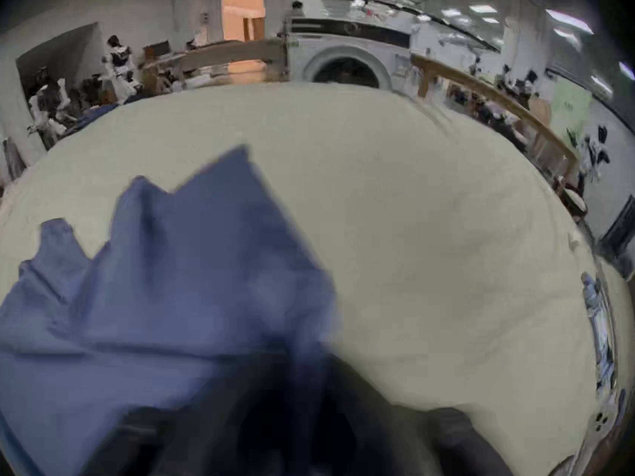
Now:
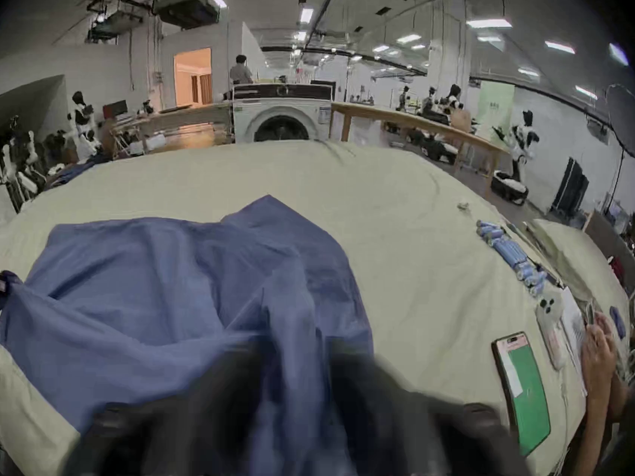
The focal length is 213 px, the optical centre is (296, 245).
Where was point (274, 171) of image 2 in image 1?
[346, 123]
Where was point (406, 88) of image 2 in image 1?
[478, 60]
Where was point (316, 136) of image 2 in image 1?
[390, 88]
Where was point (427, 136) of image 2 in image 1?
[496, 116]
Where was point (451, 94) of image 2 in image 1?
[528, 79]
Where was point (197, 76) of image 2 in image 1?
[249, 19]
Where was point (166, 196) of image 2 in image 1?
[171, 150]
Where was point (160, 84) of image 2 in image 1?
[206, 24]
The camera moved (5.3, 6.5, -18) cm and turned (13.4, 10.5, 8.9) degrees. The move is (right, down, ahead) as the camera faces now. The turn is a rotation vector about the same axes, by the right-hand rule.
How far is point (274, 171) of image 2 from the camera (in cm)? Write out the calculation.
In image 1: (346, 123)
Lens distortion: too large to triangulate
Depth by eye: about 52.2 cm
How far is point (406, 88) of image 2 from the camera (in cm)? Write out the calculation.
In image 1: (478, 60)
Lens distortion: too large to triangulate
Depth by eye: about 449.8 cm
